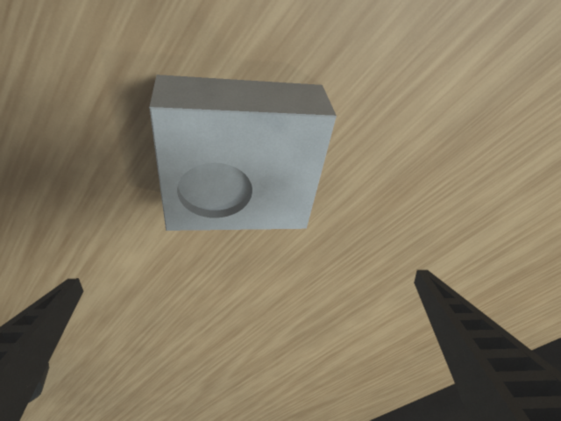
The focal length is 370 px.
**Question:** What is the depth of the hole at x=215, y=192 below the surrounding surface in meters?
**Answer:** 0.005

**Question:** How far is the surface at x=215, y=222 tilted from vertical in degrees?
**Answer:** 89

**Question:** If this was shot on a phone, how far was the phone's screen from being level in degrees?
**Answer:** 46

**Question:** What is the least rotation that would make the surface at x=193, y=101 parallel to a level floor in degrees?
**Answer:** 90

